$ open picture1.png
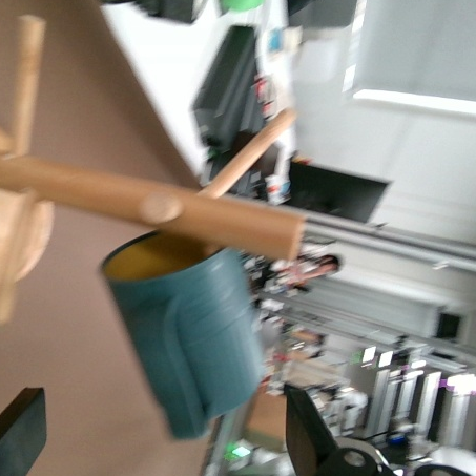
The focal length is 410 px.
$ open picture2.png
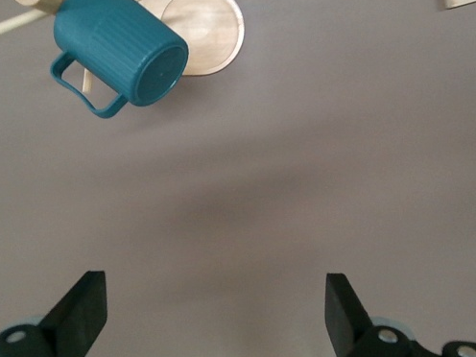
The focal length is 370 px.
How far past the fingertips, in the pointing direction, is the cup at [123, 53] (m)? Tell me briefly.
0.159 m along the approach axis.
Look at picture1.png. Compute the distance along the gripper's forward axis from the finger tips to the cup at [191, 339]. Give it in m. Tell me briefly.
0.045 m ahead.
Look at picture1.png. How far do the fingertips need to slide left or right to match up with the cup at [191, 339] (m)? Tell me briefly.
That's 0.009 m to the right.
